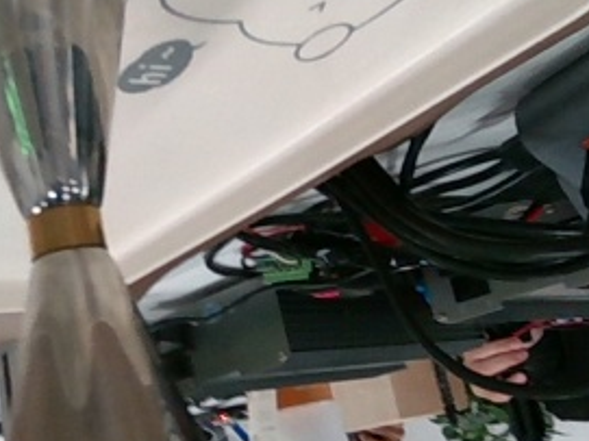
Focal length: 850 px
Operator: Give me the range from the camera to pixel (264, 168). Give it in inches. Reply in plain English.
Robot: I'd say 12 inches.
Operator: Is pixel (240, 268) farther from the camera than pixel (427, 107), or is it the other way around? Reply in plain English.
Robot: That's pixel (240, 268).
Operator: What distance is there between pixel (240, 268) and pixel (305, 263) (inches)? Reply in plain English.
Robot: 3 inches
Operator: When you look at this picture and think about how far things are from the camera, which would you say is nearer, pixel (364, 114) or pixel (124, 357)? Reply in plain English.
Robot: Looks like pixel (124, 357).
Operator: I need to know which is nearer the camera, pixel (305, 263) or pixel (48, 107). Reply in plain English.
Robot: pixel (48, 107)
